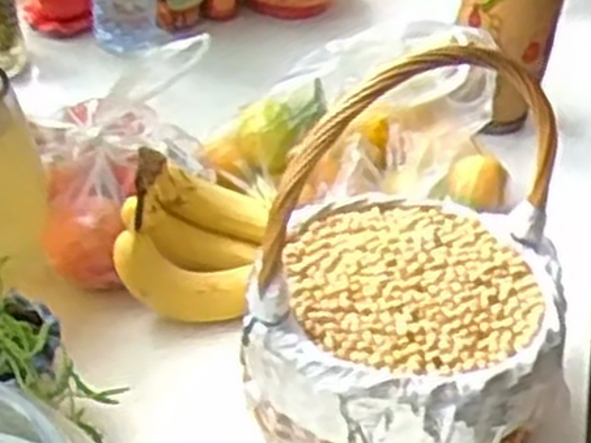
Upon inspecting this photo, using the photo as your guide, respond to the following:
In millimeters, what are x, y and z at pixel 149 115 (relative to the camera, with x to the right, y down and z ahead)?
(-120, -87, 846)

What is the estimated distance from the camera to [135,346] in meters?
0.750

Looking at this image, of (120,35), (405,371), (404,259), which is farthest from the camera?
(120,35)

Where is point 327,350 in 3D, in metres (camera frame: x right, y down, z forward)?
(0.019, 0.076, 0.606)

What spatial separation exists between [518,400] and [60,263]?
13.47 inches

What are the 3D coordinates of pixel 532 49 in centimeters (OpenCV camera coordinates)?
(22.4, -16.3, 97.4)

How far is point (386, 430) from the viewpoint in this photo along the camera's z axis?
1.947 ft

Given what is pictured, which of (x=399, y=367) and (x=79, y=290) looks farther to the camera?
(x=79, y=290)

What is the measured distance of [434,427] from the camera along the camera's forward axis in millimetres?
594

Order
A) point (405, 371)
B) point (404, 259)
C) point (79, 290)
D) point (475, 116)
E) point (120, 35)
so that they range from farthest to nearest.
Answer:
point (120, 35), point (475, 116), point (79, 290), point (404, 259), point (405, 371)

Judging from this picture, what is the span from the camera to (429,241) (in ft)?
2.278

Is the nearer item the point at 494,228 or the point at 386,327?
the point at 386,327

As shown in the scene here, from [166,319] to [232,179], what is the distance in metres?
0.139

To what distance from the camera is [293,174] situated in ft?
1.820

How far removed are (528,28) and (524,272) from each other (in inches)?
14.03

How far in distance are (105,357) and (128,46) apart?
463 millimetres

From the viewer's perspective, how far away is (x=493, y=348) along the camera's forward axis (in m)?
0.623

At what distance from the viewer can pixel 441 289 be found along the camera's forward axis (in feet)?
2.132

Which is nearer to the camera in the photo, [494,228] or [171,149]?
[494,228]

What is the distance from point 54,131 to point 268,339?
0.294m

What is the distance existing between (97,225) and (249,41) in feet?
1.628

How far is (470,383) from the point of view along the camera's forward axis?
1.953 ft

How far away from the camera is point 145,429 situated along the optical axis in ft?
2.254
